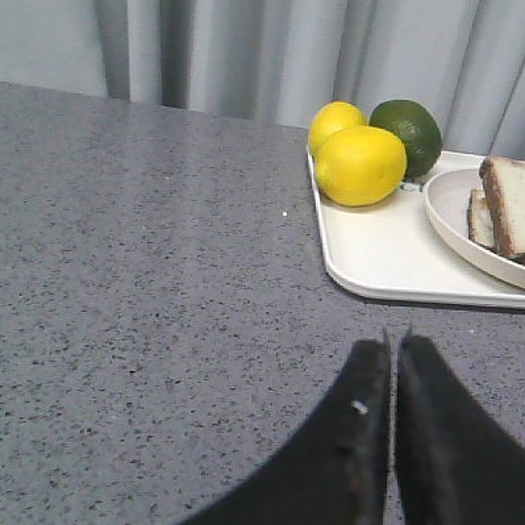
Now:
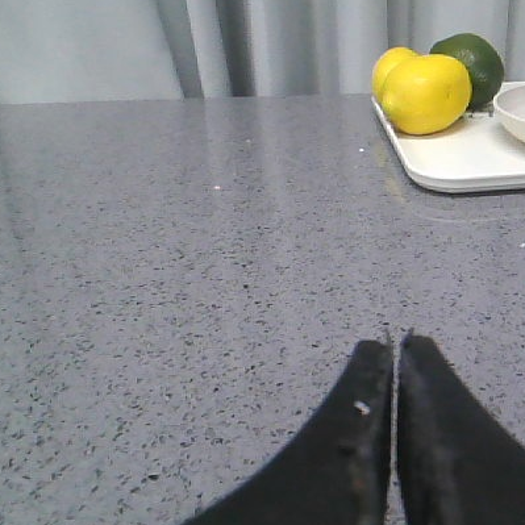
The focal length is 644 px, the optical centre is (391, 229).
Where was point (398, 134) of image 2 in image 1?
[325, 204]
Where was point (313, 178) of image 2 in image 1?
[228, 248]
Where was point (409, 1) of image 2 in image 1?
[364, 44]
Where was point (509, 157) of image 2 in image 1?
[429, 257]
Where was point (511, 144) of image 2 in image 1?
[434, 239]
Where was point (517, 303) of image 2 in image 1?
hidden
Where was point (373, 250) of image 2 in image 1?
[272, 369]
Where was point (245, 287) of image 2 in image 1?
[128, 406]
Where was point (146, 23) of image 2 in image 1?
[79, 13]
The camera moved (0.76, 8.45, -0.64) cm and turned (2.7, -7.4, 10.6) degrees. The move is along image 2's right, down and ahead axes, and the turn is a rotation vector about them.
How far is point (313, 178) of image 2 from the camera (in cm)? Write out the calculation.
Match in image 1: (228, 248)
Lens distortion: small
Corrected for the turn = (228, 248) rotated by (-2.7, 7.4, -10.6) degrees = (322, 299)
Shift in y = 299 - 178 = 121 px
Pixels from centre = 299 - 229 = 70 px
Depth = (focal length * move down - pixels from centre * move ahead) / shift = (644 * 8.45 - 70 * (-0.64)) / 121 = (5441.8 - (-44.8)) / 121 = 5486.6 / 121 = 45.3 cm
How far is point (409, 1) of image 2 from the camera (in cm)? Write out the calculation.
Match in image 1: (364, 44)
Lens distortion: small
Corrected for the turn = (364, 44) rotated by (-2.7, 7.4, -10.6) degrees = (416, 77)
Shift in y = 77 - 1 = 76 px
Pixels from centre = 77 - 229 = -152 px
Depth = (focal length * move down - pixels from centre * move ahead) / shift = (644 * 8.45 - (-152) * (-0.64)) / 76 = (5441.8 - 97.28) / 76 = 5344.52 / 76 = 70.3 cm
